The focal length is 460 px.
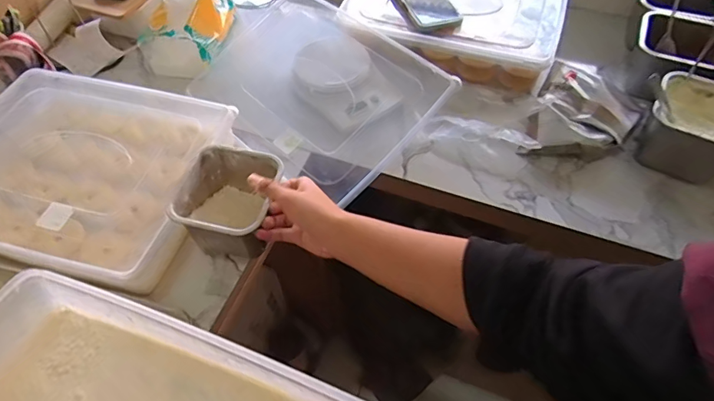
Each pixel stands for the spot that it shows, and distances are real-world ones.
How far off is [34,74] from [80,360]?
0.509 m

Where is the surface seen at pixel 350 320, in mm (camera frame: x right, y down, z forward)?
(-19, 319, 1269)

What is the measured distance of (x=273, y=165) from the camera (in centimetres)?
57.8

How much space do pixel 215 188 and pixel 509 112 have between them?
1.497 feet

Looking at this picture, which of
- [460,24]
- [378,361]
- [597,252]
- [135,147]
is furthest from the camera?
[378,361]

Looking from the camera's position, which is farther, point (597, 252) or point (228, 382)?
point (597, 252)

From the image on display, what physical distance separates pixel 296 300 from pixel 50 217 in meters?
0.768

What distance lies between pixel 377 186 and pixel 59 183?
449 mm

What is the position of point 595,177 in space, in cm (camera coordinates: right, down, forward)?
(32.6, -3.3, 65.3)

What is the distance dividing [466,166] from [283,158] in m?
0.266

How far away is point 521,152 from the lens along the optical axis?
2.216 ft

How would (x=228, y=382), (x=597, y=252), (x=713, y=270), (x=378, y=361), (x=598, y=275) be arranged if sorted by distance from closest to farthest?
1. (x=713, y=270)
2. (x=598, y=275)
3. (x=228, y=382)
4. (x=597, y=252)
5. (x=378, y=361)

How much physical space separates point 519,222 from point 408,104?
0.253 meters

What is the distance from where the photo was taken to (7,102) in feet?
2.188

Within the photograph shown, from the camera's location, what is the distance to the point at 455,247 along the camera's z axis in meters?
0.440

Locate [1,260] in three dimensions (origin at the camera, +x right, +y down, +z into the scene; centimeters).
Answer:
(-44.4, 7.5, 56.5)

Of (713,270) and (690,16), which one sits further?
(690,16)

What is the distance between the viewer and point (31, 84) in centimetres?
68.3

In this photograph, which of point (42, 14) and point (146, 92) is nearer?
point (146, 92)

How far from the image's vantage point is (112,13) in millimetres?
758

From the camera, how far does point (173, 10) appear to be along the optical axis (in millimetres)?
729

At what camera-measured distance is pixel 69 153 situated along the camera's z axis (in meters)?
0.647

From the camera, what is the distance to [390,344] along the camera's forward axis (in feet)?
4.166
